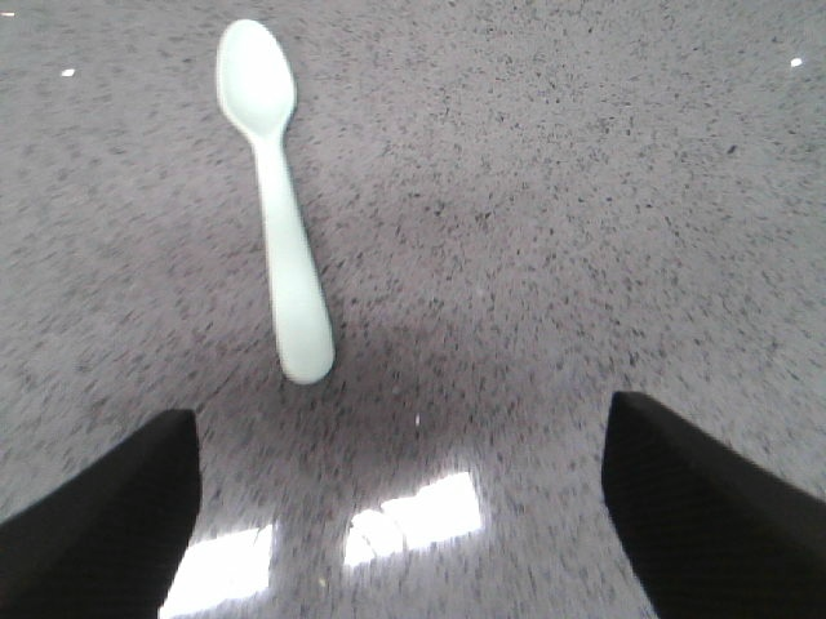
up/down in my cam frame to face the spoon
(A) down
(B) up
B
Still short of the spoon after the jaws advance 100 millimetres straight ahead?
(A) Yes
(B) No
A
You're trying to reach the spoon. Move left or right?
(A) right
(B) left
B
